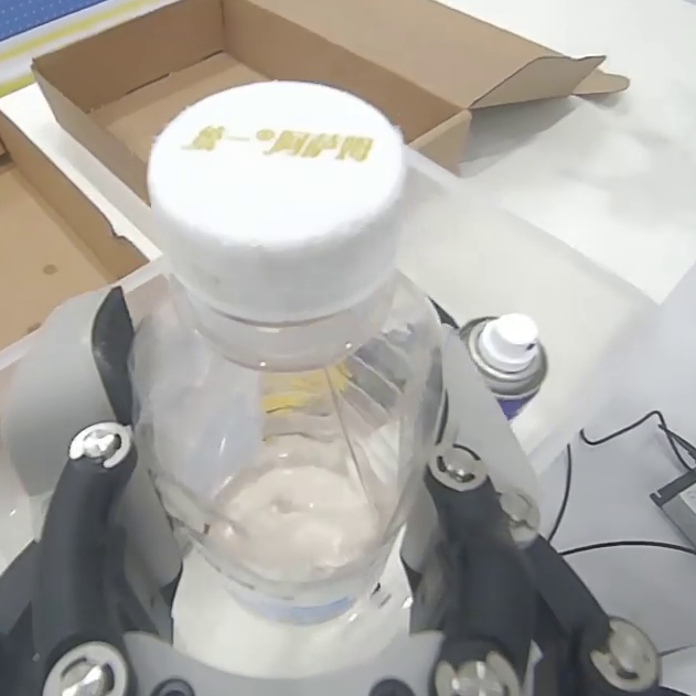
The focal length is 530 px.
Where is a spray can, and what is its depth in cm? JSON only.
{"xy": [505, 346], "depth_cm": 21.8}
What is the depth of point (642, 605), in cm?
87.9
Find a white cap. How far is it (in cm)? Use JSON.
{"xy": [275, 185], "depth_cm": 7.4}
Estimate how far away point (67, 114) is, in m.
0.45
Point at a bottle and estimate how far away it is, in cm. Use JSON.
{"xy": [265, 246], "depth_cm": 7.0}
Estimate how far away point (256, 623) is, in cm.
26.1
